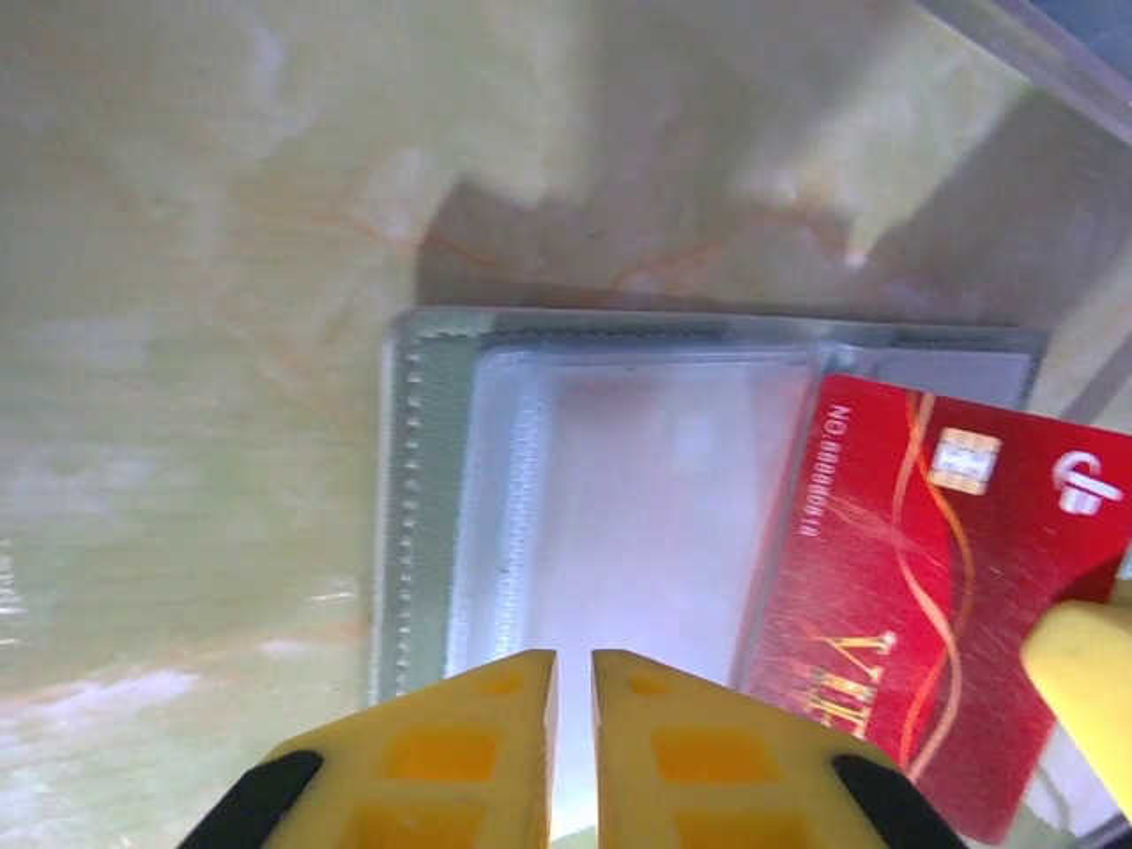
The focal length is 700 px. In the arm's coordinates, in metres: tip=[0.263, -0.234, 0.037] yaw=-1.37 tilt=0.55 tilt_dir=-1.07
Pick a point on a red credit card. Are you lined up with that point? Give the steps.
Red credit card: pixel (948, 517)
Going straight down, the gripper lands at: (510, 569)
Error right in the picture ≈ 0.071 m
Error up in the picture ≈ 0.005 m
Picture right, in the arm's axes = (cos(yaw), sin(yaw)) = (cos(-1.37), sin(-1.37)) = (0.199, -0.980)
Picture up, in the arm's axes = (-sin(yaw), cos(yaw)) = (0.980, 0.199)
Move = error right × picture right + error up × picture up = 0.071 × (0.199, -0.980) + 0.005 × (0.980, 0.199) = (0.019, -0.069) m
Target = tip + move = (0.263, -0.234) + (0.019, -0.069) = (0.282, -0.303) m
Length of the move = √(0.019² + (-0.069)²) = 0.072 m
Lined up (within 0.02 m)? 0.072 ≥ 0.02, so no
